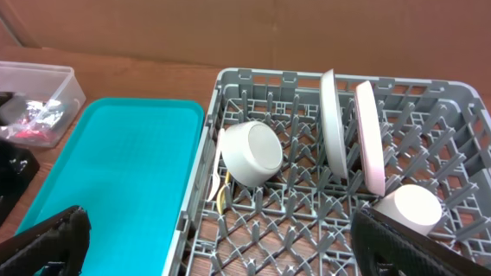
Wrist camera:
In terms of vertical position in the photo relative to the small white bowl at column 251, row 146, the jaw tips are further down.
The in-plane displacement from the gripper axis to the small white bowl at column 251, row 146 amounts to 51 millimeters right and 160 millimeters down.
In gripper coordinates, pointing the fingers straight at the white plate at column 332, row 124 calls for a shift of 156 millimeters right and 97 millimeters down.
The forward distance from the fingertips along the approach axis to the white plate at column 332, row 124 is 283 millimeters.
